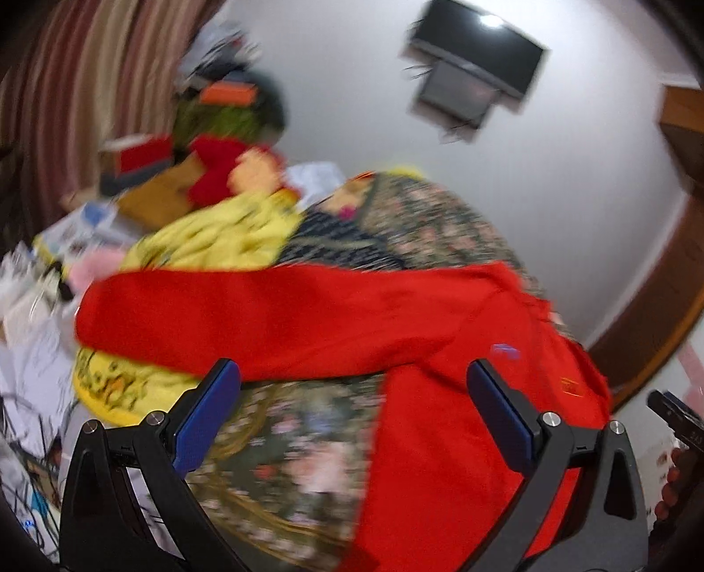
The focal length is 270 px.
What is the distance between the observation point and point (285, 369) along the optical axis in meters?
0.30

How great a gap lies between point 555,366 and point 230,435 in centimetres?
57.2

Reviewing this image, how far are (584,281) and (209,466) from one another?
239.8 cm

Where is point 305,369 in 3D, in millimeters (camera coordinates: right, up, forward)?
(-53, -96, 299)

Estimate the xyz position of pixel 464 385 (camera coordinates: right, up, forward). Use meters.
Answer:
(0.142, -0.127, 0.308)

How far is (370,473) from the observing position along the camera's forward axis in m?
0.20

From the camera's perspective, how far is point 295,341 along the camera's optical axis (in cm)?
32.8

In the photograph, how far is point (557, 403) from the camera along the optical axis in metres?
0.33

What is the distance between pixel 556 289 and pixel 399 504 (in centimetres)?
215.0

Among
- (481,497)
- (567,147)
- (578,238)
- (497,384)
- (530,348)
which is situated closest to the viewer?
(497,384)

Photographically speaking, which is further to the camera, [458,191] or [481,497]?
[458,191]

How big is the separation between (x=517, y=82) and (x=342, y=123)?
110.8 cm

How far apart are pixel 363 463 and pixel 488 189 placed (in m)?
1.69

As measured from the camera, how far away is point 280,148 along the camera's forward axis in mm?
1617

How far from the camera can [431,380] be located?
31.8 centimetres

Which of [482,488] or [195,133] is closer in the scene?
[482,488]

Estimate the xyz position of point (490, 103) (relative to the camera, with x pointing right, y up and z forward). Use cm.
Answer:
(77.0, 101.5, 112.1)

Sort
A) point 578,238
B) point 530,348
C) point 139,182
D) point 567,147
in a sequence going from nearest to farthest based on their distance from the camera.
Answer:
point 530,348 < point 139,182 < point 567,147 < point 578,238

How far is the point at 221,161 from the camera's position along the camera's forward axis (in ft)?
1.59

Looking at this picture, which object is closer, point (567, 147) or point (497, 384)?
point (497, 384)

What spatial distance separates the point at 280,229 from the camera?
1.653ft

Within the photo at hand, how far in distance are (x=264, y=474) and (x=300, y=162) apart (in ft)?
5.81

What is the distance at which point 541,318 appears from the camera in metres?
0.50
